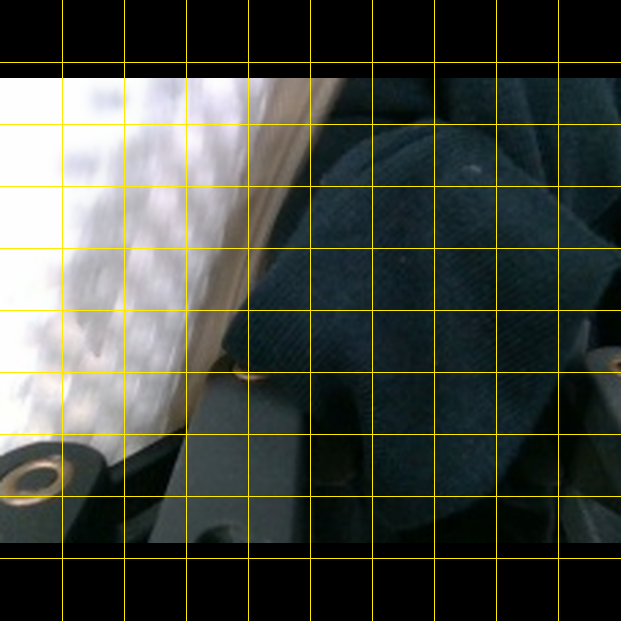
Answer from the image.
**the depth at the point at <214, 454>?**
6.6 cm.

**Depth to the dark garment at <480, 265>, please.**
7.6 cm.

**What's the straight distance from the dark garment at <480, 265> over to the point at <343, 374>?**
2.3 cm.

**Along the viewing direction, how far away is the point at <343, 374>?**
7.8 cm.

